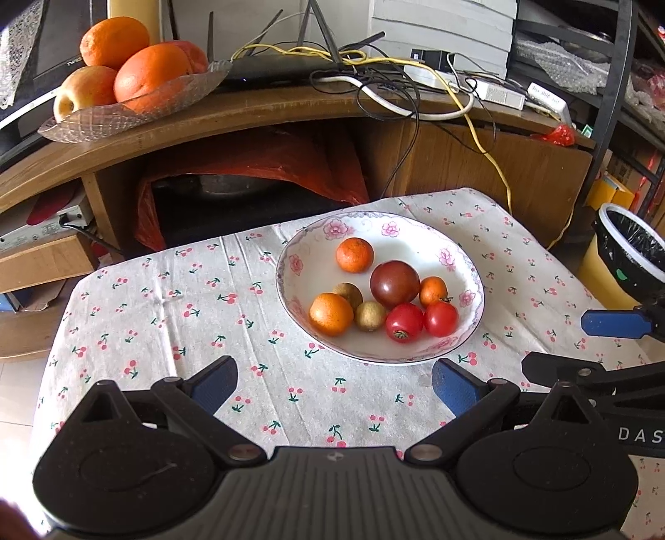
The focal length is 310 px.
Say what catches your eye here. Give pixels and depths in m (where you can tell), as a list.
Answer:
- dark purple tomato [394,284]: 0.245 m
- cherry-print tablecloth [187,307]: 0.256 m
- curved wooden desk [249,124]: 0.283 m
- black liner [623,257]
- white flowered bowl [415,232]: 0.314 m

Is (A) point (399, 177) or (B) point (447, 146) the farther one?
(A) point (399, 177)

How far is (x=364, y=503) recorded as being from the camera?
44mm

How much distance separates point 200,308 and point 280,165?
212 millimetres

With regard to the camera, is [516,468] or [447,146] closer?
[516,468]

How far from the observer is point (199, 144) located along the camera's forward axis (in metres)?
0.383

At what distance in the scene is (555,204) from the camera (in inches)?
19.15

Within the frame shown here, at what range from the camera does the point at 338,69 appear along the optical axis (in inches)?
14.61

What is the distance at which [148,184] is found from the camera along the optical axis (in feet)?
1.083

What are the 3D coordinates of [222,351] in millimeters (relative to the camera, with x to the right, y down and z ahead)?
(-89, 51, 232)

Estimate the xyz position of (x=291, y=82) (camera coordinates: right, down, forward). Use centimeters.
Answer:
(-5.8, -27.9, 35.0)

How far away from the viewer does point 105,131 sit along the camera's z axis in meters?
0.212

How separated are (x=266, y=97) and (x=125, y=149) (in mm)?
163

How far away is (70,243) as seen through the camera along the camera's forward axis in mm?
247

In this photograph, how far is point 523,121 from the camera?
1.213 feet

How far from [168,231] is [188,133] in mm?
157

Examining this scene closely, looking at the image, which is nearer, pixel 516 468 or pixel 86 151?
pixel 516 468

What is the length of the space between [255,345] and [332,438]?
96mm
